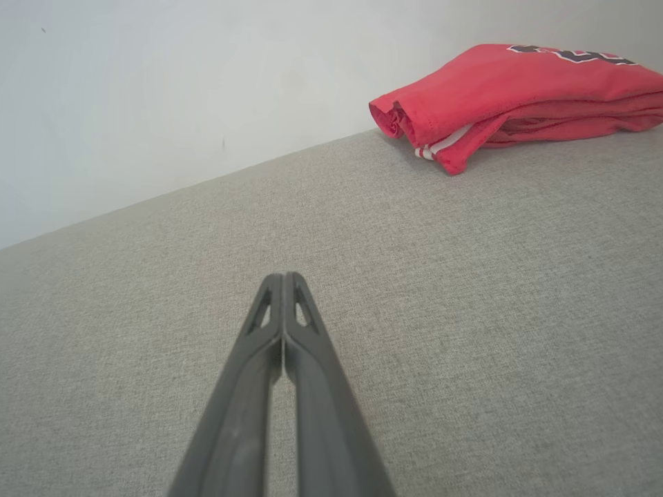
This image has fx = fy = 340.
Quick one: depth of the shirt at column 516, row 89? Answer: about 11.0 inches
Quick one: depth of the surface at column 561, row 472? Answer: about 5.0 inches
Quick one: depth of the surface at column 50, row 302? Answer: about 10.2 inches
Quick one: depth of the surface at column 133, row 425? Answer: about 6.5 inches
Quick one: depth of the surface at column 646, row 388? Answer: about 5.7 inches
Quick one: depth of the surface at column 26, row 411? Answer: about 7.1 inches
